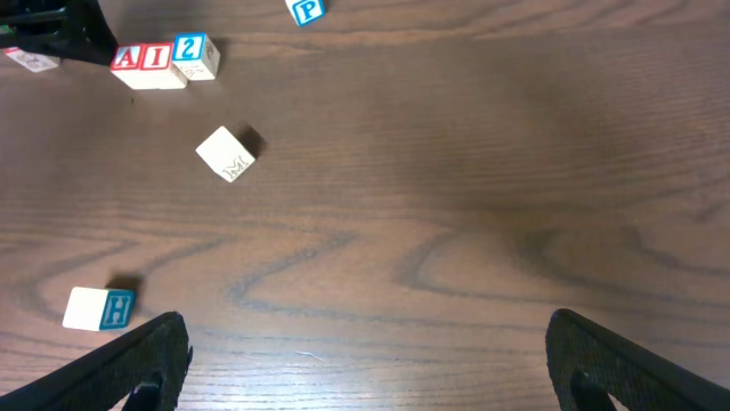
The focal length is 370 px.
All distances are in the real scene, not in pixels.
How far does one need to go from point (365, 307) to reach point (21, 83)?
1.411 ft

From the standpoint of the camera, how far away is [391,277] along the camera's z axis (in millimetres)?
291

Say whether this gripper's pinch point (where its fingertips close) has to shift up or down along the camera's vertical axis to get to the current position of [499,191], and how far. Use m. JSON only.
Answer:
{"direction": "up", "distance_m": 0.045}

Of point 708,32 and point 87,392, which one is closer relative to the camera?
point 87,392

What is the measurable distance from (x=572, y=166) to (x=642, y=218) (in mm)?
64

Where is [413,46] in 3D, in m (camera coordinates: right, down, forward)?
(0.049, -0.148, 0.347)

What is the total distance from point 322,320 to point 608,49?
1.111 ft

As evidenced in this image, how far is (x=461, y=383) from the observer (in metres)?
0.266

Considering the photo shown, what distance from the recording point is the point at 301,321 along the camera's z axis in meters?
0.290

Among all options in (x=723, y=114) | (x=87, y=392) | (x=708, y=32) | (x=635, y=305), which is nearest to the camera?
(x=87, y=392)

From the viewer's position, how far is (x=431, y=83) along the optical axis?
0.334 metres

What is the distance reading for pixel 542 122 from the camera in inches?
12.28

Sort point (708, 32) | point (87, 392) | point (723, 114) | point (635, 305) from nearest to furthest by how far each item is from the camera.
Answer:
point (87, 392) < point (635, 305) < point (723, 114) < point (708, 32)

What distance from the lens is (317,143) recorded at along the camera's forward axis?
1.084ft

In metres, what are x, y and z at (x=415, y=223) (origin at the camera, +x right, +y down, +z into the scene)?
(0.044, 0.016, 0.301)

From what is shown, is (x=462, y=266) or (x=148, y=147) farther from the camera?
(x=148, y=147)

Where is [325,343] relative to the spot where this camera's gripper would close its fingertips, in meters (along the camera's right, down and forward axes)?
(-0.027, 0.072, 0.189)

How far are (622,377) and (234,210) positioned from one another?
30.2cm

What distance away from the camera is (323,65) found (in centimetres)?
35.2

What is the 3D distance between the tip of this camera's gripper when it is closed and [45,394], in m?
0.062

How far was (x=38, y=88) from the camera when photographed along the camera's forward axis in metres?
0.384

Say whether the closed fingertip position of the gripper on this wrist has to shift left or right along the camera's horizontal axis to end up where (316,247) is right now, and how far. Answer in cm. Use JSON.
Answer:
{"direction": "left", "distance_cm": 3.7}

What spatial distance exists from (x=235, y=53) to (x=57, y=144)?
0.648 ft

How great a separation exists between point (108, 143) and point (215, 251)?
16.2 cm

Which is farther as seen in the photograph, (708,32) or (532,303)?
(708,32)

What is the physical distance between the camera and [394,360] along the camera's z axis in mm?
275

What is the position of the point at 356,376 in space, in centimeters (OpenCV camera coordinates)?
(-0.4, 12.8, 27.5)
